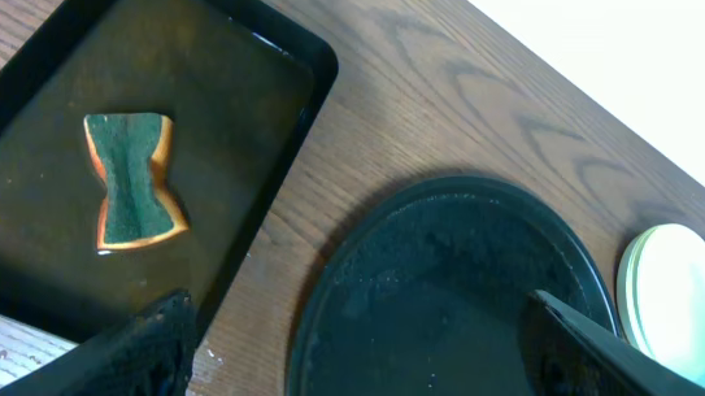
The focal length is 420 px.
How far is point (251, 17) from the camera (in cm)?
35.8
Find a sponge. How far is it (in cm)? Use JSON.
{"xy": [127, 136], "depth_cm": 28.5}
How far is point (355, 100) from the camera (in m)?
0.403
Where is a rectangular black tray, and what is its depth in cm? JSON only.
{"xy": [162, 43], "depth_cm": 33.8}
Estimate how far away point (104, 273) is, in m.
0.287
